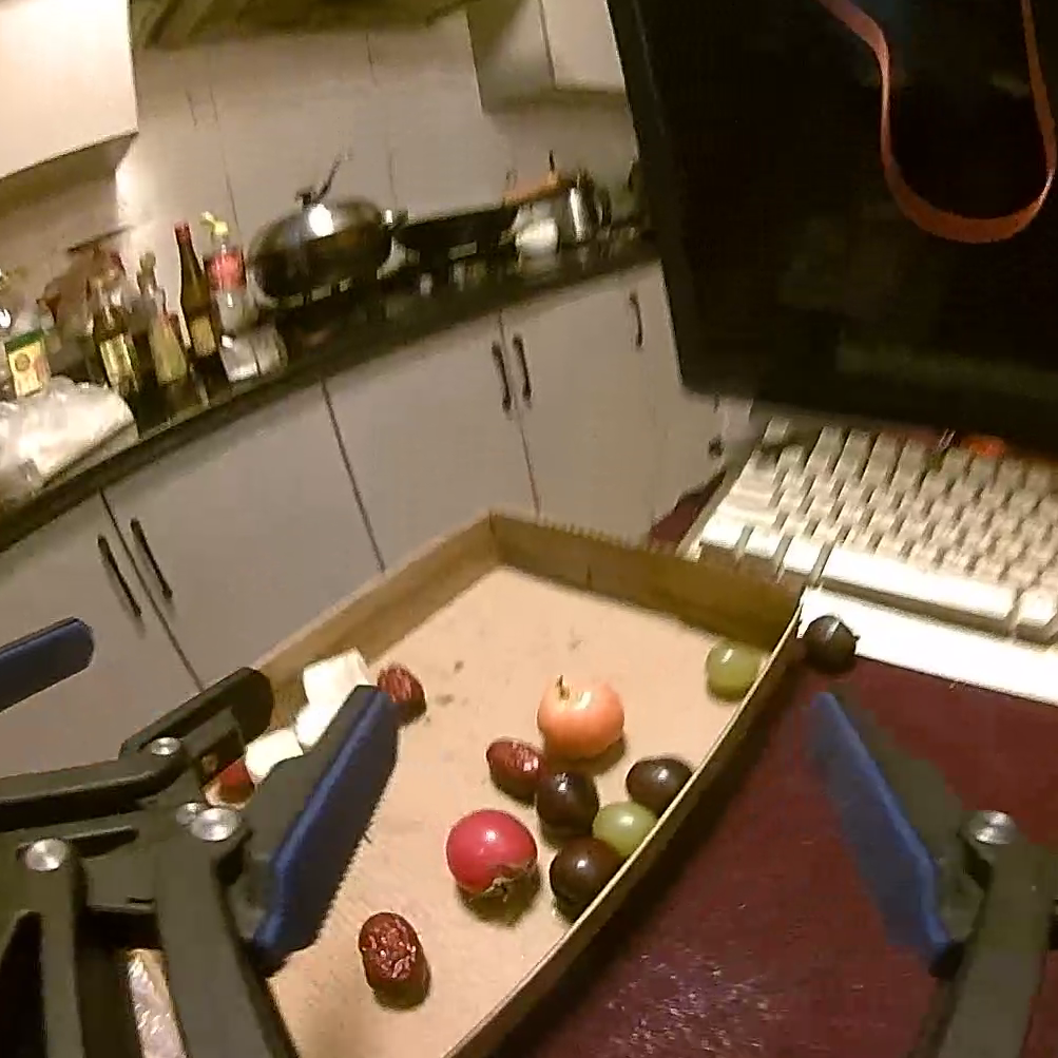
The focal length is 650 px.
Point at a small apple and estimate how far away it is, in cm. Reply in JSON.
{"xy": [579, 718], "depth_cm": 24.9}
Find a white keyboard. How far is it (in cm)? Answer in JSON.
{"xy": [1031, 550], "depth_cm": 29.5}
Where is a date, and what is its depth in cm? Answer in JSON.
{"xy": [395, 956], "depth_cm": 17.1}
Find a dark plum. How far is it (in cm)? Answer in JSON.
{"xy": [827, 645], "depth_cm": 29.0}
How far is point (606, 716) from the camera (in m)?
0.252
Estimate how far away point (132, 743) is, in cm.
10.5
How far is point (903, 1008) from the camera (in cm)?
14.8
